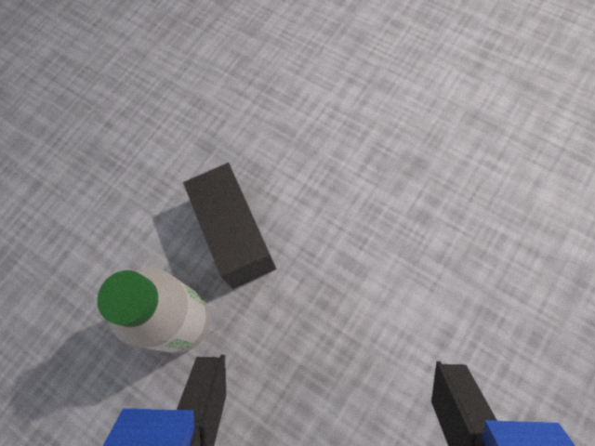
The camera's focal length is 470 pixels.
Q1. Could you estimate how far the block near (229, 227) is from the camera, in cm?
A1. approximately 32.3 cm

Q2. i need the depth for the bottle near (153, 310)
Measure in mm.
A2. approximately 260 mm

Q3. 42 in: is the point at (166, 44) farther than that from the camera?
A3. no

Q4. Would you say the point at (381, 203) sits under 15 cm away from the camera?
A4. no

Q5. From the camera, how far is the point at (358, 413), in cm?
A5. approximately 32.0 cm

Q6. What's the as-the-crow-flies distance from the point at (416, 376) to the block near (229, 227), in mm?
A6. approximately 166 mm

